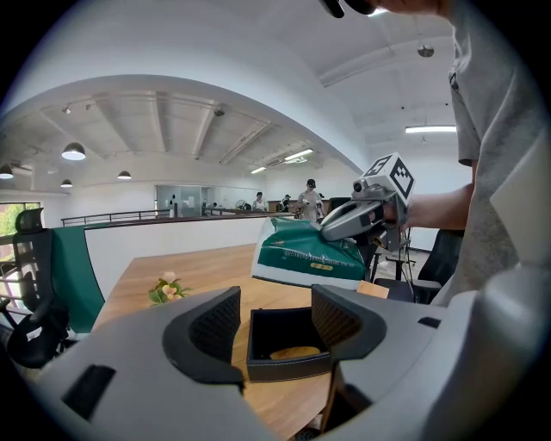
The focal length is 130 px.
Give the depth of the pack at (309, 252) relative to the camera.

0.15 meters

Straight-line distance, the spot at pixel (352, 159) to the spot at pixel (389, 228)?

3.16 meters

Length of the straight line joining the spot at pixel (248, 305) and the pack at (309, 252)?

0.36 meters

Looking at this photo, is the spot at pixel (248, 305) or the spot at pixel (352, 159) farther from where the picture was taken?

the spot at pixel (352, 159)

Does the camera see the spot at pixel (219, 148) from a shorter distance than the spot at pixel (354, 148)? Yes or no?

no

